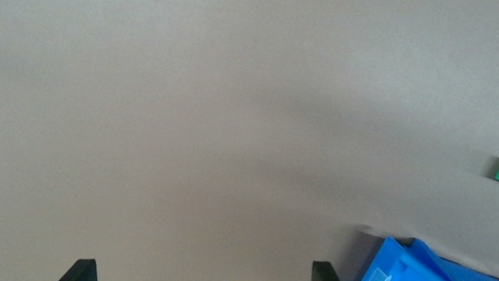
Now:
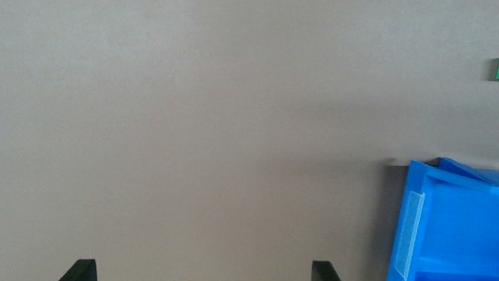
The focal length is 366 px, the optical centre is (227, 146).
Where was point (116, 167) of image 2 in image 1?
[73, 153]
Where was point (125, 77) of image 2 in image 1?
[111, 58]
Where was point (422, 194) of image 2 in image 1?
[388, 276]
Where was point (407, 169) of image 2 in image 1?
[380, 242]
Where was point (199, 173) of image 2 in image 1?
[164, 186]
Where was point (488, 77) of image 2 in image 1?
[486, 174]
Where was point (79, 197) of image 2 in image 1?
[22, 173]
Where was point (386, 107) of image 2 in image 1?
[380, 174]
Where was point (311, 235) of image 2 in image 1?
[262, 278]
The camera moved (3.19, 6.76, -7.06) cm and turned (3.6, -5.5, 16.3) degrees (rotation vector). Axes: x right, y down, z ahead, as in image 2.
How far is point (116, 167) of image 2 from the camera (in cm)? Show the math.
In image 1: (73, 153)
Lens distortion: small
With the camera's turn undone = (73, 153) rotated by (-3.6, 5.5, -16.3) degrees = (123, 212)
Shift in y = 212 - 167 = 45 px
Pixels from centre = 212 - 146 = 66 px
Depth = (focal length × move down - pixels from centre × move ahead) / shift = (366 × 6.76 - 66 × (-7.06)) / 45 = (2474.16 - (-465.96)) / 45 = 2940.12 / 45 = 65.3 cm
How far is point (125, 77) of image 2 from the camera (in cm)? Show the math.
In image 1: (111, 58)
Lens distortion: small
With the camera's turn undone = (111, 58) rotated by (-3.6, 5.5, -16.3) degrees = (133, 113)
Shift in y = 113 - 77 = 36 px
Pixels from centre = 113 - 146 = -33 px
Depth = (focal length × move down - pixels from centre × move ahead) / shift = (366 × 6.76 - (-33) × (-7.06)) / 36 = (2474.16 - 232.98) / 36 = 2241.18 / 36 = 62.3 cm
